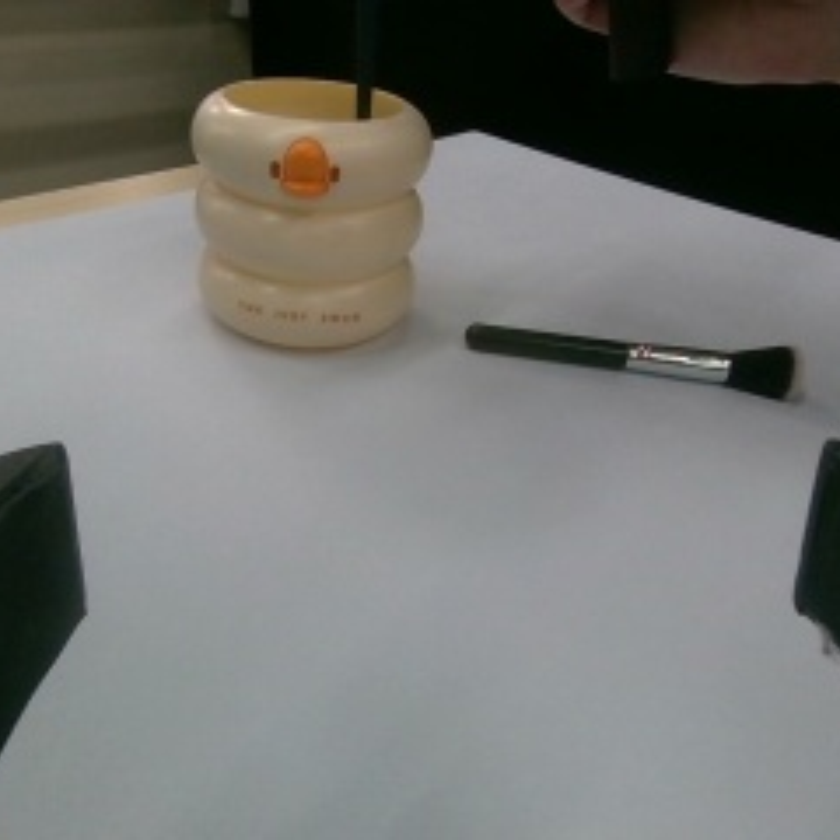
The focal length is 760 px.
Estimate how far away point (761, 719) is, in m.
0.20
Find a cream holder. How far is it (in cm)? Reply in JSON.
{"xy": [306, 197], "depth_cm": 29.5}
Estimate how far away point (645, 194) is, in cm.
57.6
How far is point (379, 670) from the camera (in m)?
0.21
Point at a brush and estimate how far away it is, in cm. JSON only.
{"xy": [754, 372], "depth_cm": 33.6}
